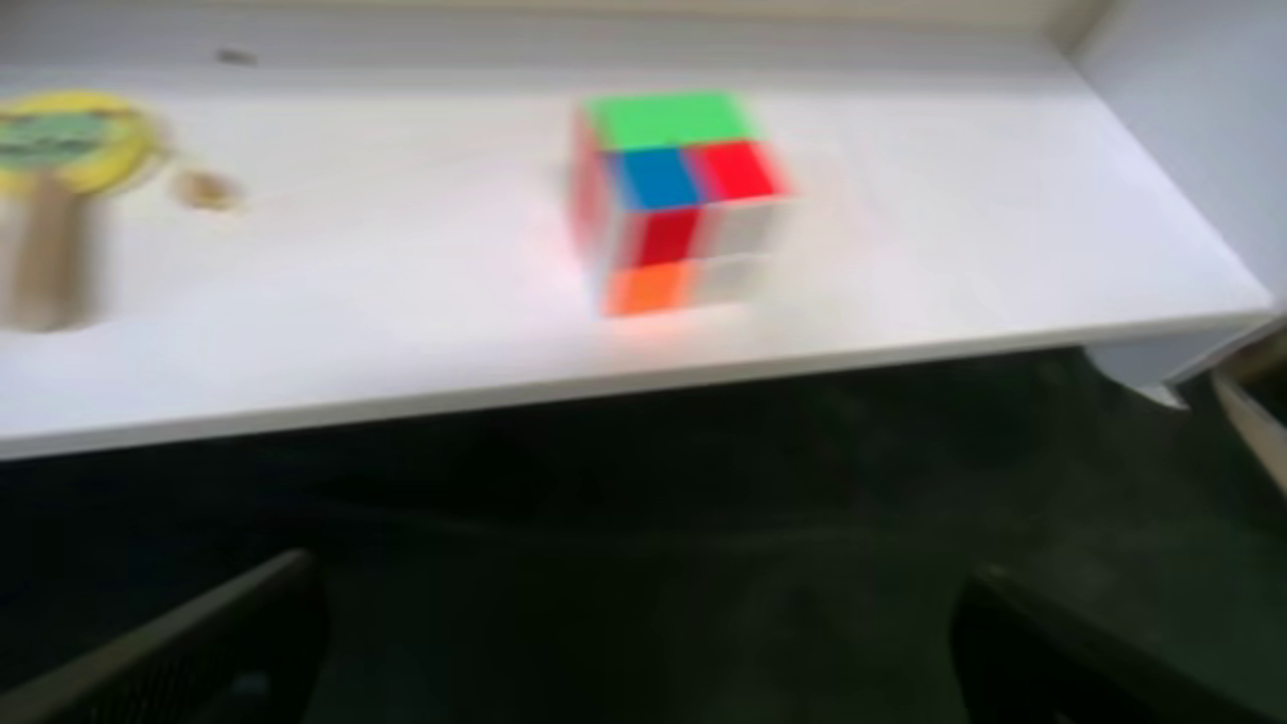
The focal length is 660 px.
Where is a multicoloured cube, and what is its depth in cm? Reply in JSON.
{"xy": [676, 184], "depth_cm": 18.8}
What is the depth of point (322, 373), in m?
0.194
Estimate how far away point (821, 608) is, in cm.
27.0
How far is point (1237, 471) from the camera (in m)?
0.341
